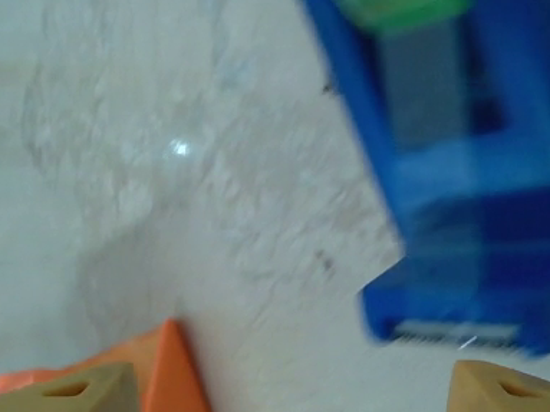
Question: Quick sanity check: the dispenser seen at (x=509, y=102) more than 5cm out from the camera? (yes/no)
Answer: Yes.

Question: Measure the straight-line distance from point (x=378, y=171) to the dispenser seen at (x=509, y=102).
Answer: 3.9cm.

Question: What is the depth value of point (x=430, y=188)?
Answer: 13.2cm.

Question: Ranking point (x=378, y=171) and point (x=167, y=5) by distance from the camera, which comes out farther?
Answer: Point (x=167, y=5).

Question: Point (x=372, y=305) is how far from point (x=430, y=188)?
Answer: 3.0cm.

Question: Please report the distance between the lens and point (x=372, y=305).
Answer: 12.9cm.

